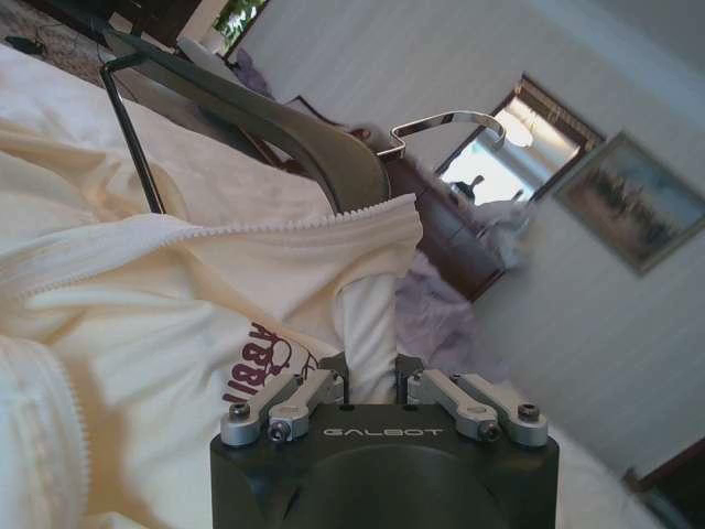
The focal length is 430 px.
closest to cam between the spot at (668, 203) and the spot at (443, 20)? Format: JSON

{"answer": "spot at (668, 203)"}

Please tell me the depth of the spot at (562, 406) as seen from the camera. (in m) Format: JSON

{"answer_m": 3.04}

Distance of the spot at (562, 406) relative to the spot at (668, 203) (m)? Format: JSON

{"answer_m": 1.54}

